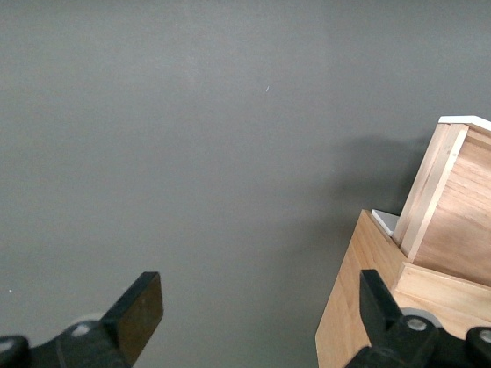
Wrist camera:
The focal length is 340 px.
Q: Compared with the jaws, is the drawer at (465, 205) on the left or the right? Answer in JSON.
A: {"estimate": "right"}
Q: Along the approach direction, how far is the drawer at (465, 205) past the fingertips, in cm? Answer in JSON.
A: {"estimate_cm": 30.6}
